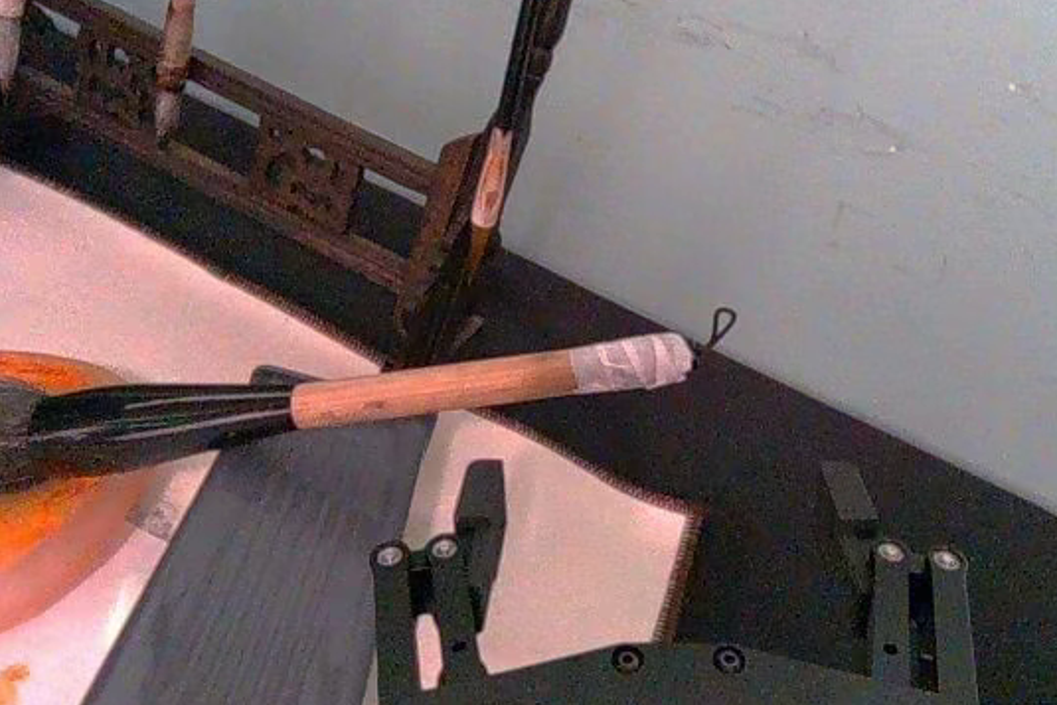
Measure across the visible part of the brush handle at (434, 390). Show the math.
True size ~ 11.6 cm
Edges: (290, 411), (691, 355)
Apparent size = sqrt((691 - 290)**2 + (411 - 355)**2) = 405 px
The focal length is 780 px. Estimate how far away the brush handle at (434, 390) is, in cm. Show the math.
Depth = focal length * true size / apparent size = 780 * 11.6 / 405 = 22.3 cm
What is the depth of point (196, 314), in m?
0.340
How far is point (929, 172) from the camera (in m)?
0.414
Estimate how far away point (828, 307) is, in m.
0.455
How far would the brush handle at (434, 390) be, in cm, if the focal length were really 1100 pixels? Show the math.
Depth = focal length * true size / apparent size = 1100 * 11.6 / 405 = 31.5 cm
